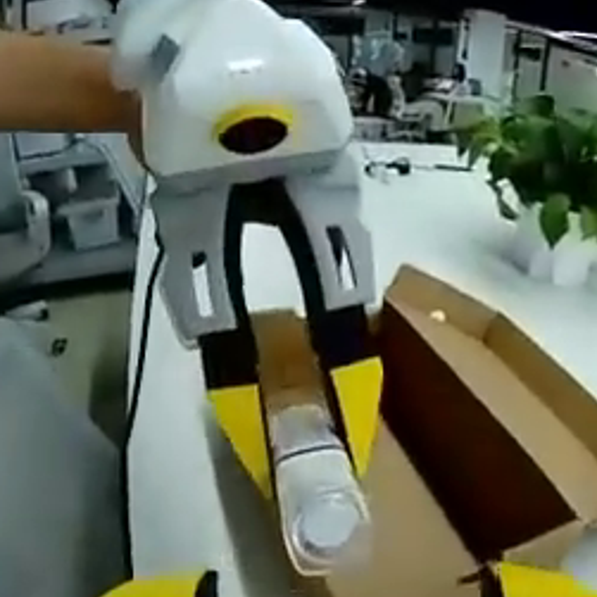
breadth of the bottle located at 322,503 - 2.6 centimetres
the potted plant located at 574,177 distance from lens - 63.5 centimetres
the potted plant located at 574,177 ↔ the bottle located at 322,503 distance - 65.9 centimetres
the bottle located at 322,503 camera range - 15.1 centimetres
